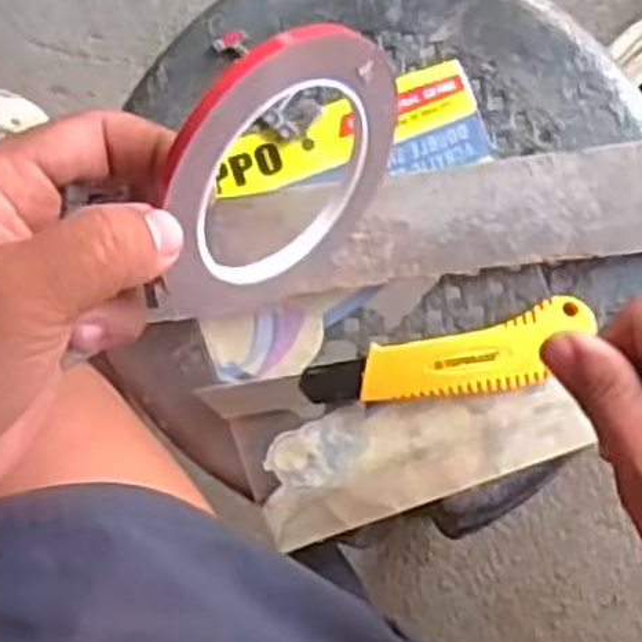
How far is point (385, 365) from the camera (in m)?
0.505
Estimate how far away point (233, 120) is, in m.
0.356
